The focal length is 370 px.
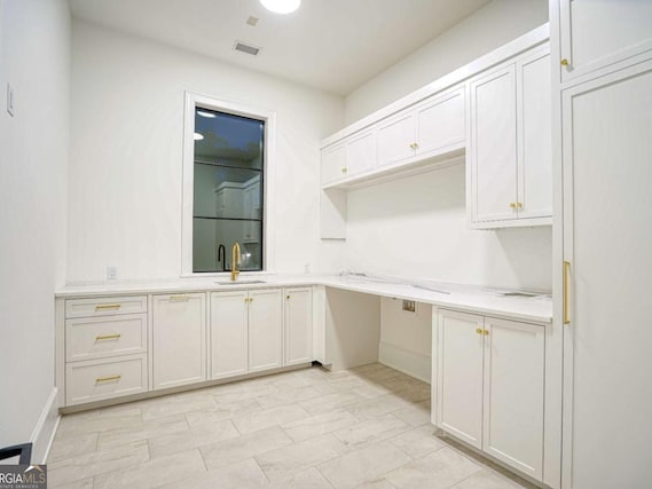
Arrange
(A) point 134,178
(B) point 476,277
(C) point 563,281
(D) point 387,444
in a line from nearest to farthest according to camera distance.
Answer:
(C) point 563,281, (D) point 387,444, (B) point 476,277, (A) point 134,178

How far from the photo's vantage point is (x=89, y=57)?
3214 mm

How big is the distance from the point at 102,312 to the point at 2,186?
160cm

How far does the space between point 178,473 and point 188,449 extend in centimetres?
23

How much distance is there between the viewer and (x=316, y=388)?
3.12 metres

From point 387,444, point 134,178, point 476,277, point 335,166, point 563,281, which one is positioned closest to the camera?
point 563,281

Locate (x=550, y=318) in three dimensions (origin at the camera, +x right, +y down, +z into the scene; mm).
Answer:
(1055, 350, 1679)

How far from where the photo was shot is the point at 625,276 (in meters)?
1.46

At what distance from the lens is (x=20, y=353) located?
1.67 metres

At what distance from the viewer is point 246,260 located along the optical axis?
160 inches

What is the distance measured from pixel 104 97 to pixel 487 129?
3153 millimetres

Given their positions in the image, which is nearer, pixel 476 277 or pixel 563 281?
pixel 563 281

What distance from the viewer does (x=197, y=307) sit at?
3102mm

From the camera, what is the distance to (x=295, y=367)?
358cm

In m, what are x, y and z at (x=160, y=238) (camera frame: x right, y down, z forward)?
(-1.53, -0.05, 3.47)

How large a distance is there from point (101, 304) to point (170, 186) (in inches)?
49.6

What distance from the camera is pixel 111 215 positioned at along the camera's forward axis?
3275 millimetres

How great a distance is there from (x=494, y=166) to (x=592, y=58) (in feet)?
2.69

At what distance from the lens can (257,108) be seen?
3.98 metres

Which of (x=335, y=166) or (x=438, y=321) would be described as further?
(x=335, y=166)

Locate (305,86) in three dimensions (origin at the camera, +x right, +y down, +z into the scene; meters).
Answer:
(-0.23, -1.84, 4.27)

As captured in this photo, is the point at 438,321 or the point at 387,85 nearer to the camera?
the point at 438,321

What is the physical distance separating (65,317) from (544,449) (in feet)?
10.0
